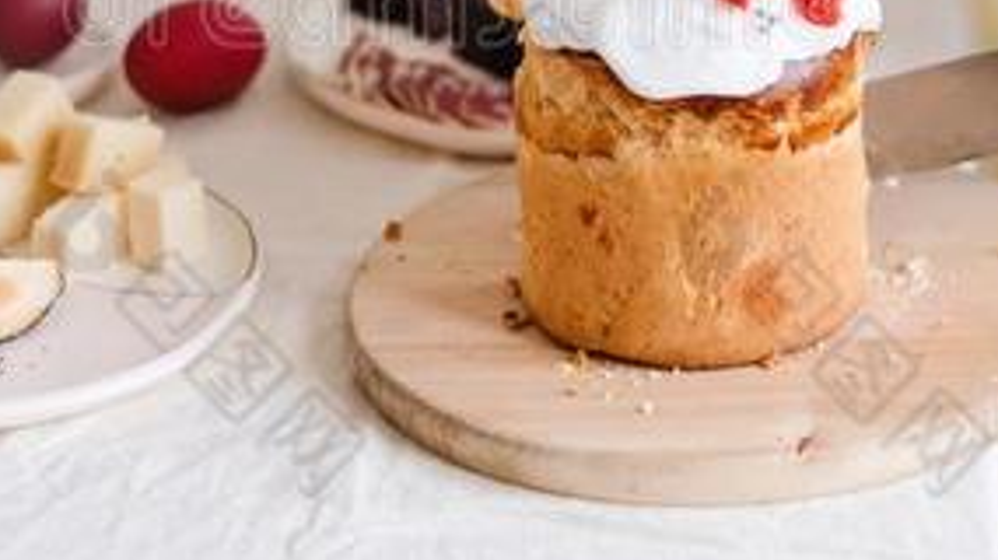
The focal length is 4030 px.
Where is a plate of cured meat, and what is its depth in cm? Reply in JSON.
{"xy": [414, 57], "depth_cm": 153.1}
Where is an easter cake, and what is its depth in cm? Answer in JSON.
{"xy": [681, 64], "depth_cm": 127.2}
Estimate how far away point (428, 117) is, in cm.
147.6
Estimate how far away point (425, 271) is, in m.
1.355
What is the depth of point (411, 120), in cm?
147.7
